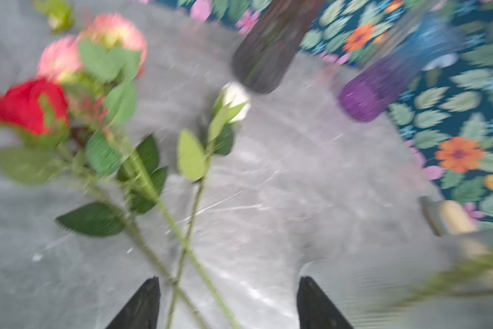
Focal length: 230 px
Does dragging the red rose located at [31, 107] rightward take it away from the middle of the image?
Answer: no
Does a leftward nudge carry the red rose located at [31, 107] toward the centre or away from the centre of the image?
Answer: away from the centre
